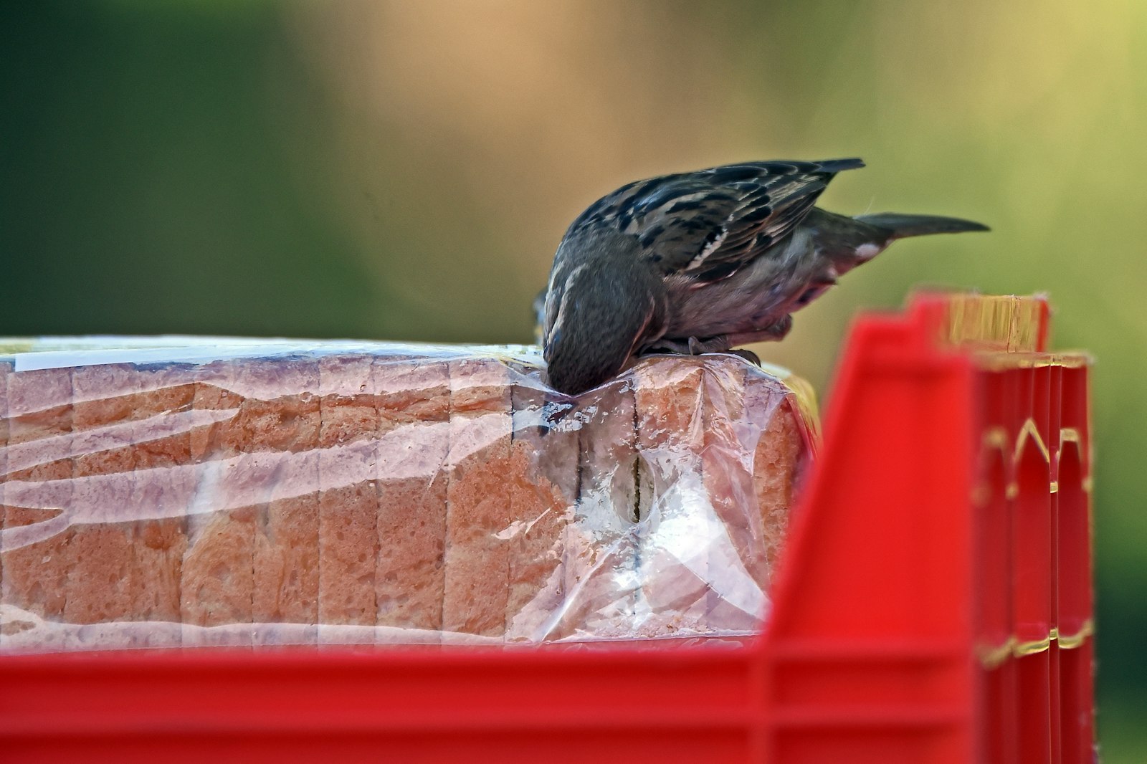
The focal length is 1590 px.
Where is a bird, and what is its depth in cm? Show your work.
Position in the image: (702, 265)
Edges: (540, 320), (981, 223)
Apparent size = √((981 - 540)² + (320 - 223)²) = 452 px
Physical size ≈ 14.0 cm
Depth = focal length · physical size / apparent size = 1590 · 14.0 / 452 = 49.2 cm
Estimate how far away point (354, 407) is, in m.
0.376
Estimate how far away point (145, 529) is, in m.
0.364
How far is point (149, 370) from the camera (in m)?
0.371
